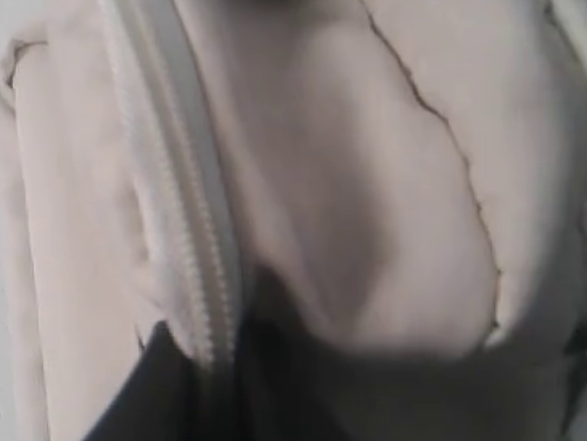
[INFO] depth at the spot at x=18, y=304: 29 cm
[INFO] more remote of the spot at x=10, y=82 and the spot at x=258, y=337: the spot at x=10, y=82
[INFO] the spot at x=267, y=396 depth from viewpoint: 9 cm
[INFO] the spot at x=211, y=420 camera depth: 10 cm
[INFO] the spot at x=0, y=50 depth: 31 cm
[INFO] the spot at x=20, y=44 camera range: 31 cm
